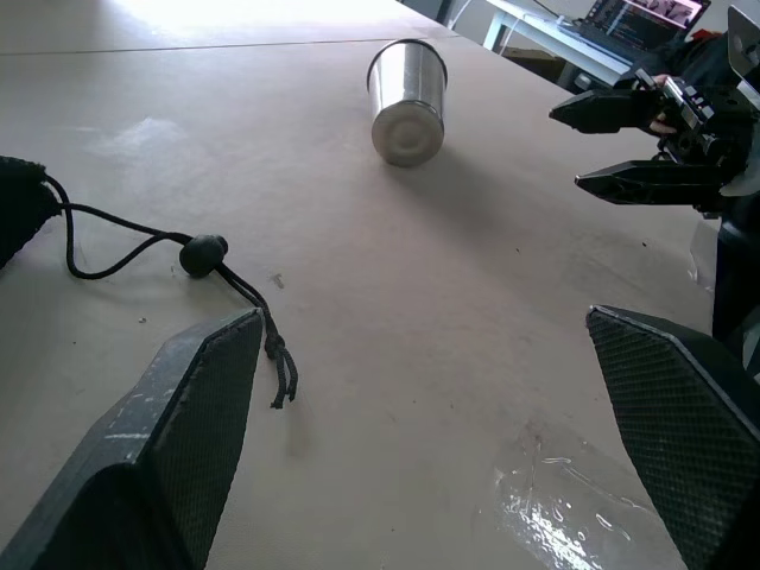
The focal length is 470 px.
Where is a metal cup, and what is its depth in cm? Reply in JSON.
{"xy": [407, 77], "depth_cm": 29.1}
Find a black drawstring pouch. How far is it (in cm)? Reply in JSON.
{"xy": [32, 196], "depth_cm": 15.7}
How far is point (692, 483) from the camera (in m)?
0.07
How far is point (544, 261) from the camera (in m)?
0.26
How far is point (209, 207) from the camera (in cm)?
20.6
